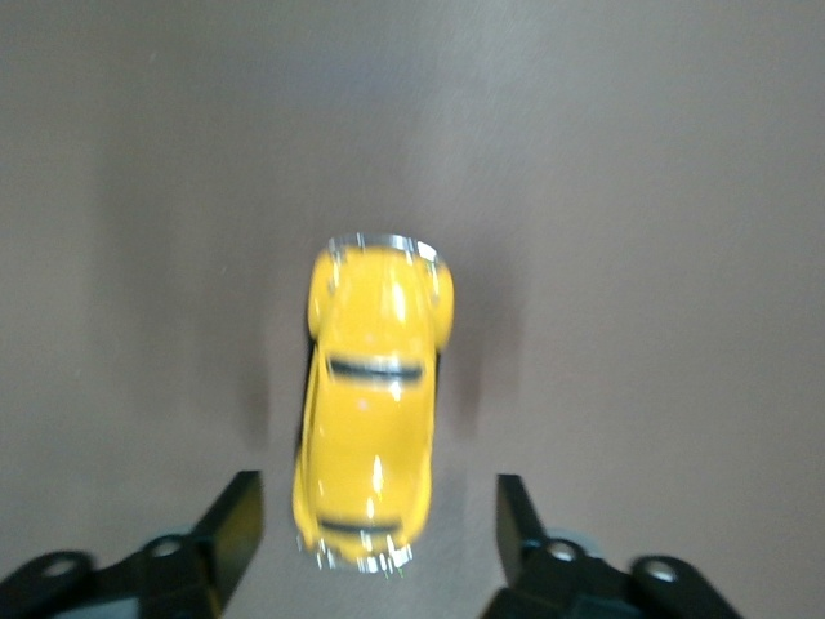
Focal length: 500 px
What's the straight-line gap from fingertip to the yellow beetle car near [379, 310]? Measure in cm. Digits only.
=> 6.4
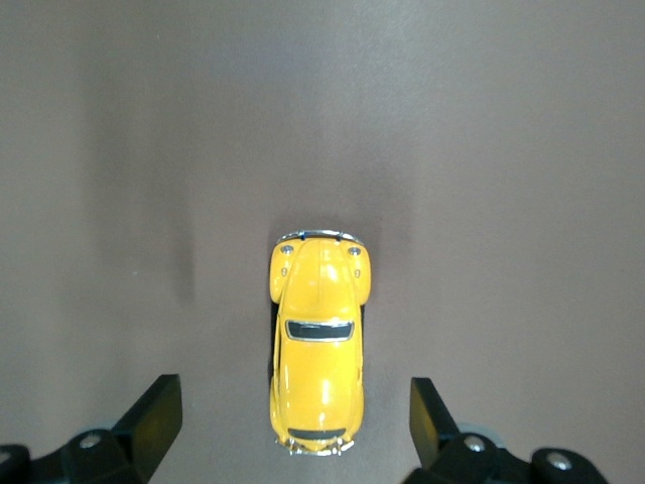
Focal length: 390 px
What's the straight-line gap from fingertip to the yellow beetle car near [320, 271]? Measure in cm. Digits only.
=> 4.9
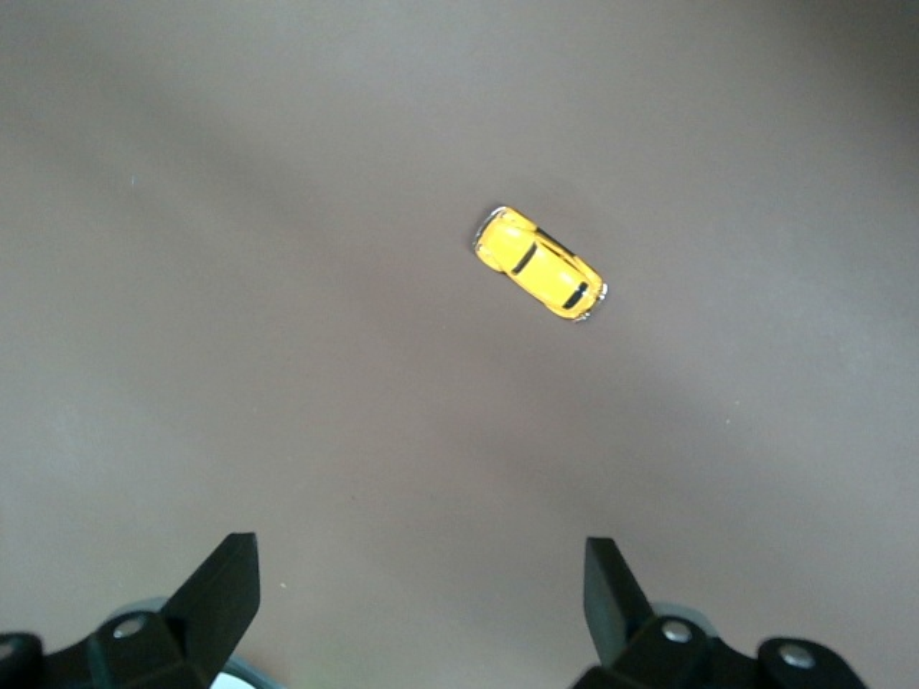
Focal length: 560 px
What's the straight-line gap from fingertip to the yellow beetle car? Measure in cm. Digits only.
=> 29.2
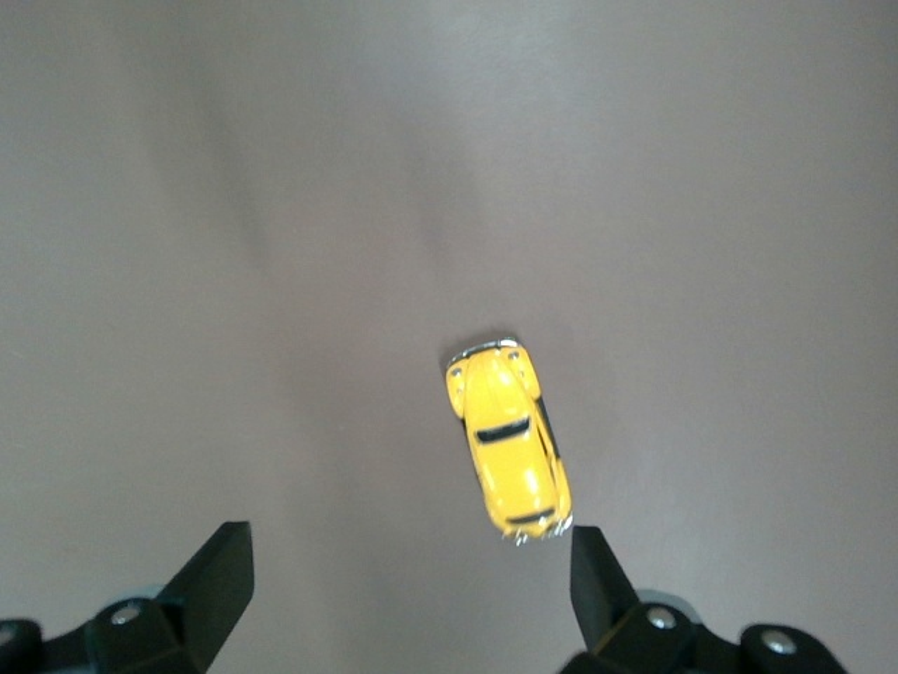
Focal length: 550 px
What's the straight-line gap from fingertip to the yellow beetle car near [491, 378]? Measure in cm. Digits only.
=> 11.5
